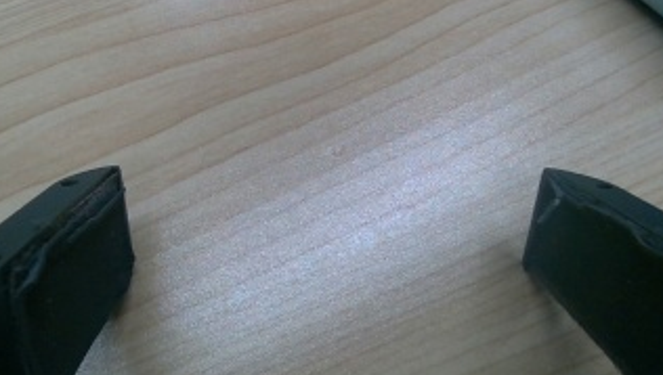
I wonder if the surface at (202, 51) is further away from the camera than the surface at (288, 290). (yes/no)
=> yes
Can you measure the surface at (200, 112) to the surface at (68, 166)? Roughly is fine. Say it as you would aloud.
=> four centimetres
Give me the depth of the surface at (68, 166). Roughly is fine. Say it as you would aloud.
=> eleven centimetres
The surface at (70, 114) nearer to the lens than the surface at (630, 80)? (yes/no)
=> yes
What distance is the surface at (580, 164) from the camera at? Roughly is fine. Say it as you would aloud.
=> twelve centimetres
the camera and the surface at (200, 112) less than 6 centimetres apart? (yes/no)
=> no
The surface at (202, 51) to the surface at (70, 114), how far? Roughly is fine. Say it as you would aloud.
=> four centimetres
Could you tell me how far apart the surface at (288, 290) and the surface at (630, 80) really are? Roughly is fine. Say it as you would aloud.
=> eleven centimetres
